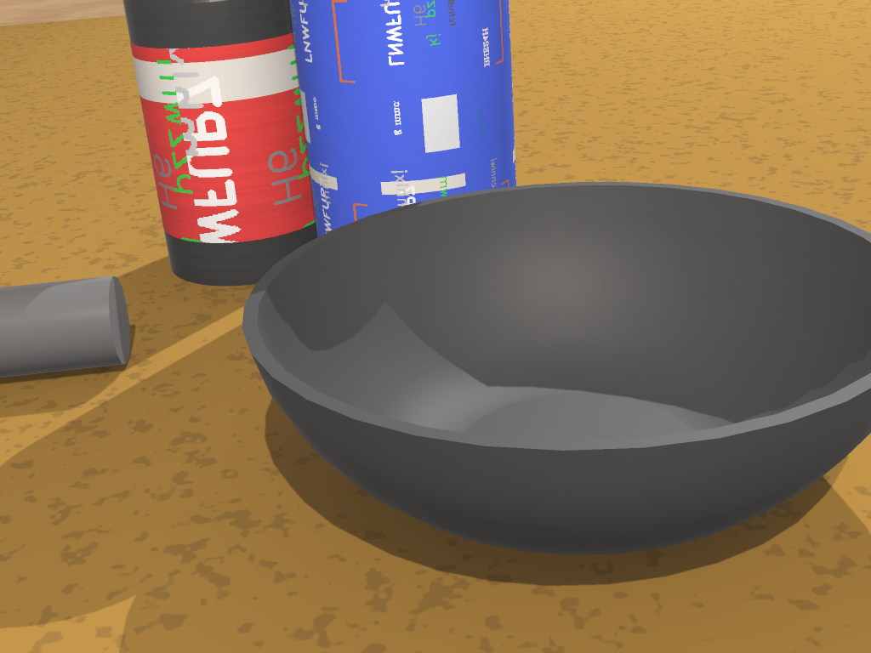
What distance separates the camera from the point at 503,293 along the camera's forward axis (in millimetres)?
287

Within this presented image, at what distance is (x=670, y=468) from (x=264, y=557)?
9.2 centimetres

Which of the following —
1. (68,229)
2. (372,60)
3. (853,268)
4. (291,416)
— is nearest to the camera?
(291,416)

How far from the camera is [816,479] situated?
0.196 m

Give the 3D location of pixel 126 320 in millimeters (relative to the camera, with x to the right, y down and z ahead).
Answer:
(-88, -2, 316)

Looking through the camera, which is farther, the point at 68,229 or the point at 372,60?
the point at 68,229

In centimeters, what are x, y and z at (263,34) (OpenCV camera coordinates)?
(-5.2, -8.8, 33.5)

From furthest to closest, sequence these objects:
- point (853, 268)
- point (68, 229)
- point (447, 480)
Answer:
point (68, 229) → point (853, 268) → point (447, 480)

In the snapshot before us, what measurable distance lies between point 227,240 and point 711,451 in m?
0.221

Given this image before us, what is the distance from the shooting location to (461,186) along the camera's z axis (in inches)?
12.35

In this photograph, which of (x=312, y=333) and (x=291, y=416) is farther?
(x=312, y=333)

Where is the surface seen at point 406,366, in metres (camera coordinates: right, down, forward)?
(-0.007, 0.010, 0.268)

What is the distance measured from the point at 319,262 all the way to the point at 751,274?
0.104 meters

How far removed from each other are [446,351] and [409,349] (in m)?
0.010

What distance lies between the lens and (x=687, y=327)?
0.274 m

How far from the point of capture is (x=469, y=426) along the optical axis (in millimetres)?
258

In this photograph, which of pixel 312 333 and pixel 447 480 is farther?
pixel 312 333

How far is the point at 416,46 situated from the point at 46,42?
67.1cm

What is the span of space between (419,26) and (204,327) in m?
0.110

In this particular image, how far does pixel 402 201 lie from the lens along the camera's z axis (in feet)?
1.023

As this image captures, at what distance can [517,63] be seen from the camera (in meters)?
0.666

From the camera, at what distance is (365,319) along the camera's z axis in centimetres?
26.8

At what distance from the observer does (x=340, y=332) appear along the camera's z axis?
0.260 m
